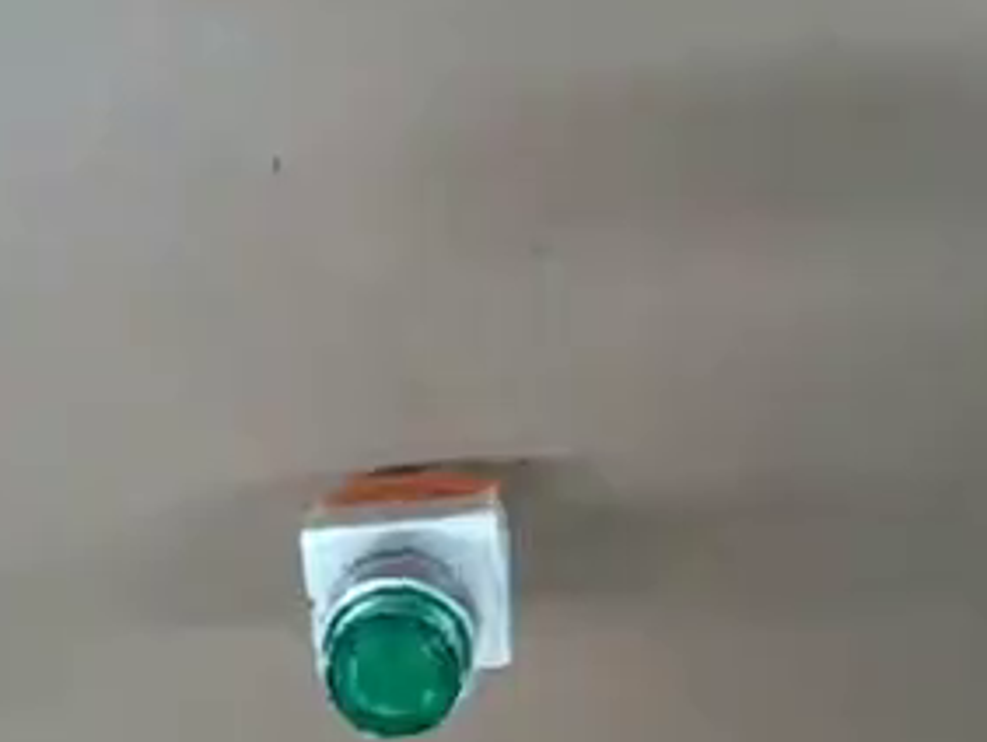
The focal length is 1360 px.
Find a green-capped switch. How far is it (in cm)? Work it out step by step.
Pixel: (397, 631)
Opposite edges: (320, 659), (474, 659)
Size in the image = 474 − 320 = 154 px
True size ≈ 2.5 cm
Depth = focal length × true size / size in the image = 1360 × 2.5 / 154 = 22.1 cm
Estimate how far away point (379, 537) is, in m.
0.245
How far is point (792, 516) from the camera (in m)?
0.291
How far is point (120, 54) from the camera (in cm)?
27.1
